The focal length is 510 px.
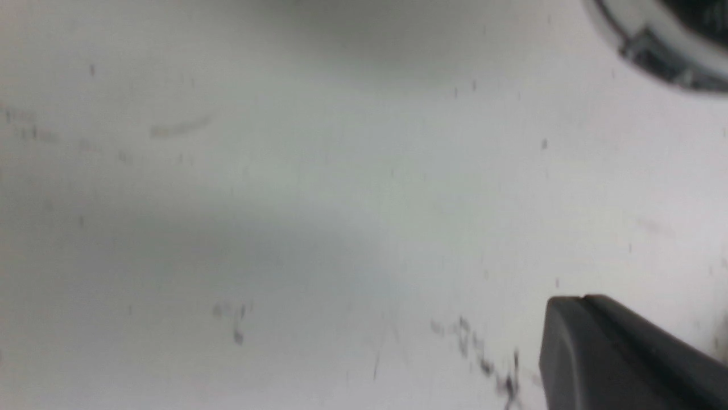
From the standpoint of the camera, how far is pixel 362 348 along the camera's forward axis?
0.624 feet

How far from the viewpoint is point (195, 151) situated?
0.20m

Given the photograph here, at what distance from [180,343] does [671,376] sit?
0.17 metres

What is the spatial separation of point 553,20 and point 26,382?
24.4 centimetres

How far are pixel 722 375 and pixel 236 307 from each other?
15.6 cm

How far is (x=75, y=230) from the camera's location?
20.5cm

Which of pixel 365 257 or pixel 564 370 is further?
pixel 365 257

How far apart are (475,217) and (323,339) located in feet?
0.23

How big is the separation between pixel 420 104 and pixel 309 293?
8.2 cm

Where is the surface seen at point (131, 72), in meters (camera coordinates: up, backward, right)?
(0.054, -0.204, -0.092)

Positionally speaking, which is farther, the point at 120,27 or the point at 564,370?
the point at 120,27

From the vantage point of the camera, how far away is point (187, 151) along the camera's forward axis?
20.0 centimetres

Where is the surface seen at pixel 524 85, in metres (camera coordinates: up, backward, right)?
(0.045, -0.188, 0.058)

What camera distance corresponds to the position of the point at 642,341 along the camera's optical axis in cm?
9.3

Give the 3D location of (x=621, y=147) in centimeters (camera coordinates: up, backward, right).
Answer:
(2.2, -18.4, 9.1)

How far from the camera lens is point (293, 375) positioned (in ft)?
0.63

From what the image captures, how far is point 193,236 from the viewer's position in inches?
7.84

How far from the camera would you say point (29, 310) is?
20.5 cm

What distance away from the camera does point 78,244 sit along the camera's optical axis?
0.671ft

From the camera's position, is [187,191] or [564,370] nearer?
[564,370]

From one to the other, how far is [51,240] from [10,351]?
4.7 cm
